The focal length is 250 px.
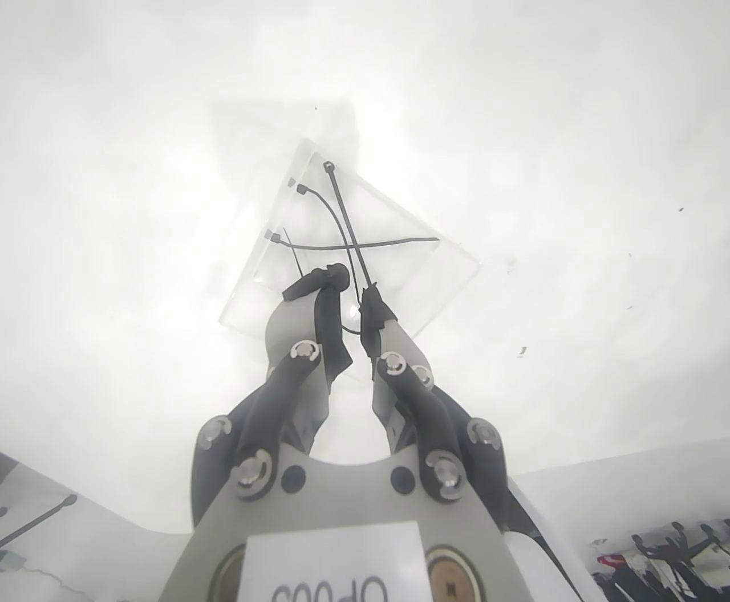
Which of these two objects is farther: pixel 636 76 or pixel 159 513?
pixel 159 513

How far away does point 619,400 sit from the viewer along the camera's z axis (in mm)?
239

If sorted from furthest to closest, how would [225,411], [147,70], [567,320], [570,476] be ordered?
[570,476] → [225,411] → [567,320] → [147,70]

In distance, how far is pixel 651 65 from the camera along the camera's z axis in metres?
0.117

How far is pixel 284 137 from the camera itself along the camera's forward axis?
0.125 meters

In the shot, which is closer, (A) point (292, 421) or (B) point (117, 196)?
(A) point (292, 421)

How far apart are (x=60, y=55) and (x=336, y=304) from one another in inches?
6.21

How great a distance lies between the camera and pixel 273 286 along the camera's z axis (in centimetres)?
16.5

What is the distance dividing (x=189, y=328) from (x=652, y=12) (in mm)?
289

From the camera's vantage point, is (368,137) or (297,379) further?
(368,137)

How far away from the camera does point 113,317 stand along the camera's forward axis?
17.1cm

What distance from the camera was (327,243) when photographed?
0.499ft

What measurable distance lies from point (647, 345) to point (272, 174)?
1.007ft

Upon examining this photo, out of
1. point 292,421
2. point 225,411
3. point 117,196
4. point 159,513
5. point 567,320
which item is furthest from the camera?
point 159,513

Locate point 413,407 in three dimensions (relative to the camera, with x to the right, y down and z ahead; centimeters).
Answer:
(1.8, 3.2, 7.5)

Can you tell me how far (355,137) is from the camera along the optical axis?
12.6 centimetres

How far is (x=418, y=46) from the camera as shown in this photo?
11.0cm

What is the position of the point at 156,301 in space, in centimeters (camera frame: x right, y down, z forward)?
(-12.7, 0.2, 16.7)

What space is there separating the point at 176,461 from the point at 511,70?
0.395 meters

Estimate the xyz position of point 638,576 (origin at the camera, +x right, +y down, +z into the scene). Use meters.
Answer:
(2.957, 2.858, 2.613)

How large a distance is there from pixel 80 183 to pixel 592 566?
4974mm

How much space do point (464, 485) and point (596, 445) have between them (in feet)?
1.142

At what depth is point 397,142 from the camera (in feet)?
0.420
